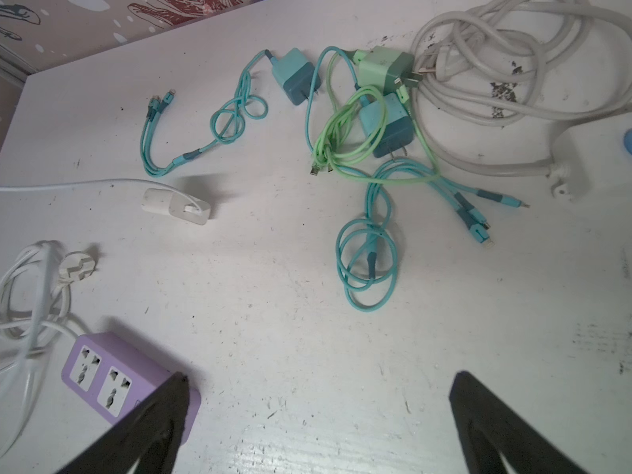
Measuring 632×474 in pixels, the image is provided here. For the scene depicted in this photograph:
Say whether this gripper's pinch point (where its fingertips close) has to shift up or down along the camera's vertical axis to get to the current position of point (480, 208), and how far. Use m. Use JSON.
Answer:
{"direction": "up", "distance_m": 0.073}

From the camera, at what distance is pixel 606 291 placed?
7.61 inches

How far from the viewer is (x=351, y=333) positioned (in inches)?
9.58

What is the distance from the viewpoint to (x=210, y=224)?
32.1cm

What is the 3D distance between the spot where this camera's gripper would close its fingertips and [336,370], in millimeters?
159

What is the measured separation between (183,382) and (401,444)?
7.74 inches

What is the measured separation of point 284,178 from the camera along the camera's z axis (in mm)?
304

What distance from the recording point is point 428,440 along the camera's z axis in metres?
0.207

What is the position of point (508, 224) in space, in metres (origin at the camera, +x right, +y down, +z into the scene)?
(0.165, -0.010, 0.223)

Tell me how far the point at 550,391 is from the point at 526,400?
1.7 cm

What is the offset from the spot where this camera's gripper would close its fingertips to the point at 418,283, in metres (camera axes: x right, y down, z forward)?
(0.090, -0.010, 0.140)

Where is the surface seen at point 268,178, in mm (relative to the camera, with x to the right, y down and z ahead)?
(-55, -64, 311)

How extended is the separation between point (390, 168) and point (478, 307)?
140 mm

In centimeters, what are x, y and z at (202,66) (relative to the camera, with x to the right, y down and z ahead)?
(-16.8, -23.7, 39.4)

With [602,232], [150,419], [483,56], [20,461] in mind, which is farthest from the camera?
[20,461]

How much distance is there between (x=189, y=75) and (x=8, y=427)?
1.616 ft

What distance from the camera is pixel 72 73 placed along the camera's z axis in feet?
1.653

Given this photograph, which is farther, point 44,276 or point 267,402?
point 44,276

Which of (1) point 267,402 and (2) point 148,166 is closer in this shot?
(1) point 267,402

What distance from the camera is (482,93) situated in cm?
25.7

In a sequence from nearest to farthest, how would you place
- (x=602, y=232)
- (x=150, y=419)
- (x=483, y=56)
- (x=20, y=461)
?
(x=150, y=419)
(x=602, y=232)
(x=483, y=56)
(x=20, y=461)

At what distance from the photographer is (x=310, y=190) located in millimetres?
290

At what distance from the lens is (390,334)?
0.763 ft

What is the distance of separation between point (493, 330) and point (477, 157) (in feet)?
0.474

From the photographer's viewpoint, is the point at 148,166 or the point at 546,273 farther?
the point at 148,166

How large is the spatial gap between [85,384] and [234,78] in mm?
381

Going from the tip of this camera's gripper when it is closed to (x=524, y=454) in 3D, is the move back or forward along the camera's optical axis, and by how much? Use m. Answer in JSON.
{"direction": "back", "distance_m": 0.033}
